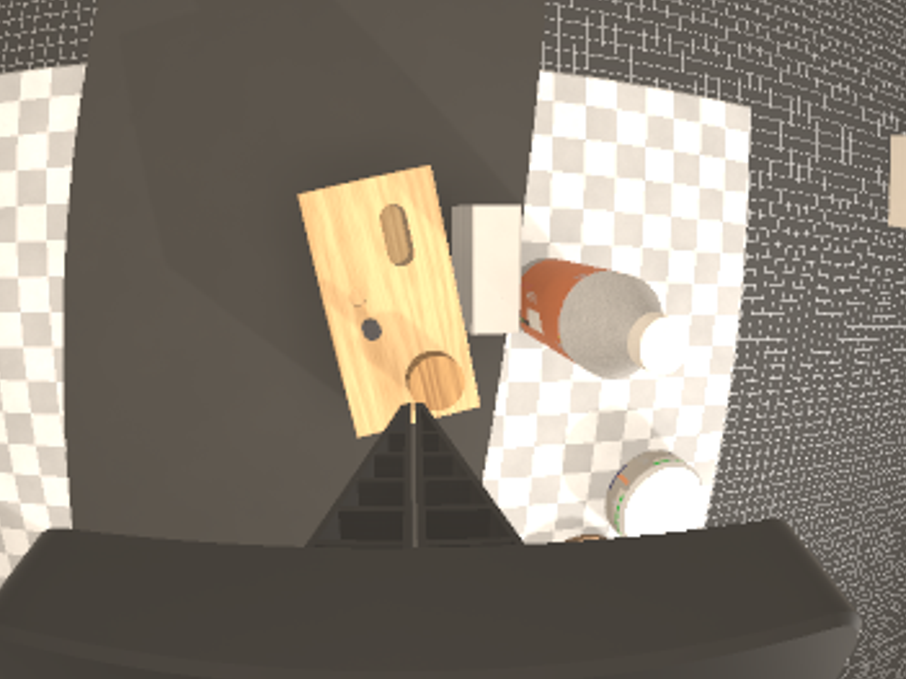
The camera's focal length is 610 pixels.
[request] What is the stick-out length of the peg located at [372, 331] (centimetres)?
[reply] 1.4 cm
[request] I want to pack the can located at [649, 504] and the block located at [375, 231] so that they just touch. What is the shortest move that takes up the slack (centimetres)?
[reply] 16.8 cm
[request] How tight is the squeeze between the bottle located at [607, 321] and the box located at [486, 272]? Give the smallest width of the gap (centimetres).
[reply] 1.1 cm
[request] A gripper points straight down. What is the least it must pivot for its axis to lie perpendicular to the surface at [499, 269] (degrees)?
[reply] 0 deg
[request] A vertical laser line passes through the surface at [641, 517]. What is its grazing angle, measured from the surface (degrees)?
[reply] 90 deg
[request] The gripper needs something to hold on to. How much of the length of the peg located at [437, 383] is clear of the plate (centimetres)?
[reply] 1.5 cm
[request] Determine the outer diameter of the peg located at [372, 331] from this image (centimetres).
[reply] 1.1 cm
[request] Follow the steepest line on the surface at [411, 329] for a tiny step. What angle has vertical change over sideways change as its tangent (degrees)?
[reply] 0 deg
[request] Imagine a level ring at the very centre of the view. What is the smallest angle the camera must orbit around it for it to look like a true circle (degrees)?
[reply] 17 deg
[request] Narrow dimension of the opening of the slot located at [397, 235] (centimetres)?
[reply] 1.6 cm
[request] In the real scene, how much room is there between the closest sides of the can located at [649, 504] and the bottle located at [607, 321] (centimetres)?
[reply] 13.1 cm
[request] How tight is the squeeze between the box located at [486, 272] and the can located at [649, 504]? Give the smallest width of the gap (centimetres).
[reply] 17.7 cm
